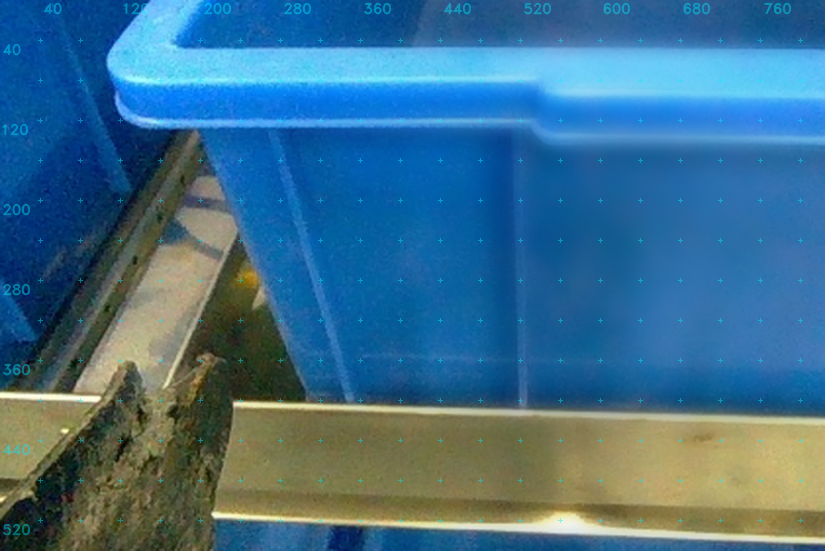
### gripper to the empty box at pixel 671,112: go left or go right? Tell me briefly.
Right, no doubt.

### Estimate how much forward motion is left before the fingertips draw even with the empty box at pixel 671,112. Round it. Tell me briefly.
Approx. 4 inches.

